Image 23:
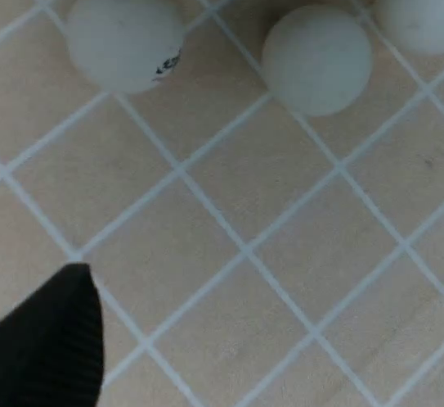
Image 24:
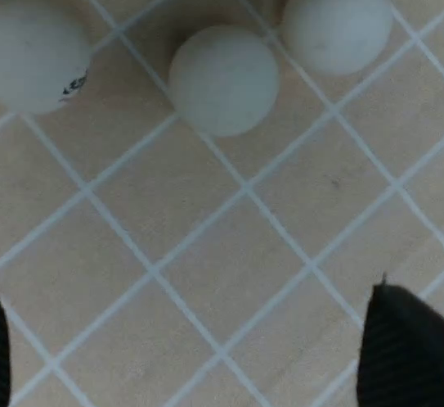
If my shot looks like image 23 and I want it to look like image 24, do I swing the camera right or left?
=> right
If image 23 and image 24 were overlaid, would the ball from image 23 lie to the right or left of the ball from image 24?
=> right
